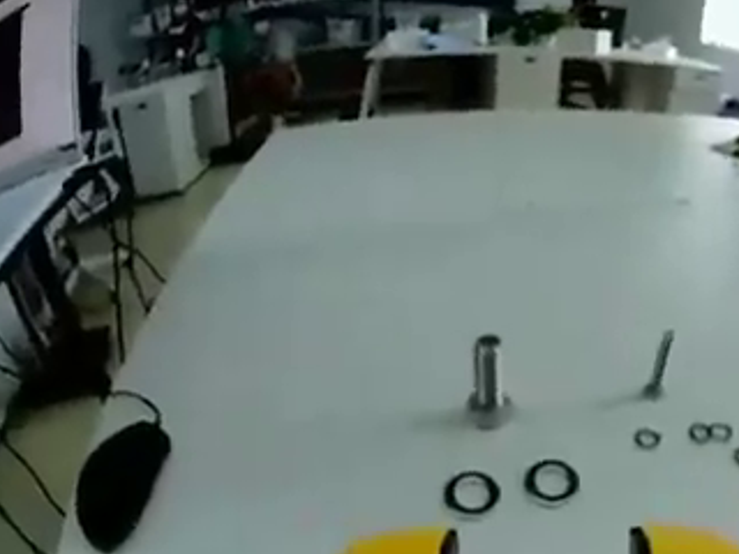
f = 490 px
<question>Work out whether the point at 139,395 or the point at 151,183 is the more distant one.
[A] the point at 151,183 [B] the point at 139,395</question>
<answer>A</answer>
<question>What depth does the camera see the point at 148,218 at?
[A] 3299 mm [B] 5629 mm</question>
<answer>A</answer>
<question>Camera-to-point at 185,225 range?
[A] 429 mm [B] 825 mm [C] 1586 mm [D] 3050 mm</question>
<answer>D</answer>
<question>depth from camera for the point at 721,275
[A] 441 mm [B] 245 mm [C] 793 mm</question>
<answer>A</answer>
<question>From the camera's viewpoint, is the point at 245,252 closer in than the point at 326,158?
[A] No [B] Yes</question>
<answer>B</answer>
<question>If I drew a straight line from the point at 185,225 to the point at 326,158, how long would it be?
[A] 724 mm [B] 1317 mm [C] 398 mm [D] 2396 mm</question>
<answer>D</answer>
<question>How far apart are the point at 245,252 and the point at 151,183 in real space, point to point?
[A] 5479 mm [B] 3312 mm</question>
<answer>B</answer>
